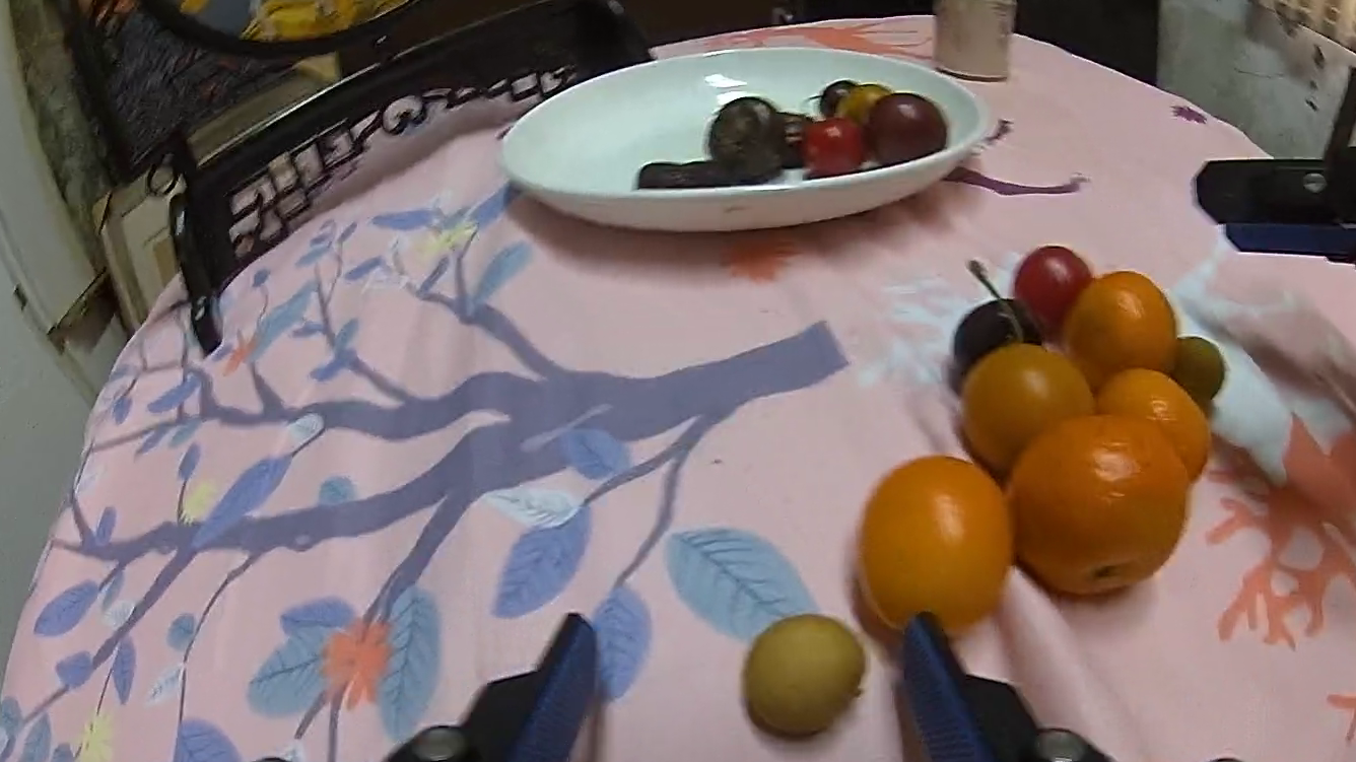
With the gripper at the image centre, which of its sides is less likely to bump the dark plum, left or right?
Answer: left
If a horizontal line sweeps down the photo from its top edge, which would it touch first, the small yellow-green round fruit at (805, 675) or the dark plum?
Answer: the dark plum
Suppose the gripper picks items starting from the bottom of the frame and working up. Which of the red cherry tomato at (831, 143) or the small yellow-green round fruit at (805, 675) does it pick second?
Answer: the red cherry tomato
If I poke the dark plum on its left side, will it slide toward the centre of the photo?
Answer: no
